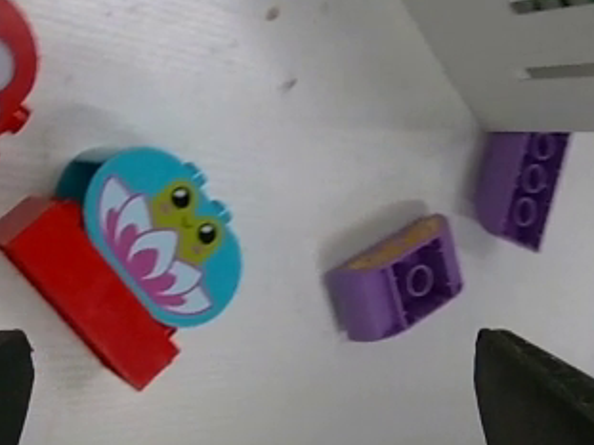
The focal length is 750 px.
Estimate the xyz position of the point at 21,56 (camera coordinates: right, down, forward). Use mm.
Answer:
(-75, -45, 205)

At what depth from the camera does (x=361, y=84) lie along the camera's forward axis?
0.313 m

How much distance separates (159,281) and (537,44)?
0.557 feet

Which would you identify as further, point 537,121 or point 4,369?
point 537,121

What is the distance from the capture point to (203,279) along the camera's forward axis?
24.4 centimetres

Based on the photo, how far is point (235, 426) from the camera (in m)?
0.293

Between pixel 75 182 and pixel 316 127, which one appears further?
pixel 316 127

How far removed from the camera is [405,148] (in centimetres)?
32.9

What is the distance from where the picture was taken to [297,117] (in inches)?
11.65

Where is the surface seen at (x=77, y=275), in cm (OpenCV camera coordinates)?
(-6.5, 1.6, 22.0)

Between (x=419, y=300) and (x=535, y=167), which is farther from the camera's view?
(x=535, y=167)

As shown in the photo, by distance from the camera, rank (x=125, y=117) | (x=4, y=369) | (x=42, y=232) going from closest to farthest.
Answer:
(x=4, y=369) < (x=42, y=232) < (x=125, y=117)

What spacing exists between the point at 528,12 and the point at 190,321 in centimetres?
16.7

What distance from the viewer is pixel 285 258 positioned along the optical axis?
299mm

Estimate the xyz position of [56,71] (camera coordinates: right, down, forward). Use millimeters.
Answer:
(-78, -48, 241)

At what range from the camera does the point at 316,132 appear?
0.302 meters

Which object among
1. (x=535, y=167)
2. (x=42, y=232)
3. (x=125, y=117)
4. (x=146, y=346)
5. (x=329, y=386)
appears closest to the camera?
(x=42, y=232)

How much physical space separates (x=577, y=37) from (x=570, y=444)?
20.9 centimetres

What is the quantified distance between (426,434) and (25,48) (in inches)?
9.90

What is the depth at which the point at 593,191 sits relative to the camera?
0.410 meters

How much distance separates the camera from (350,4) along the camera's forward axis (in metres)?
0.305

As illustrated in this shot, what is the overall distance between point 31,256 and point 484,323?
0.235m

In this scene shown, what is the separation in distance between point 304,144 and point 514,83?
0.305ft
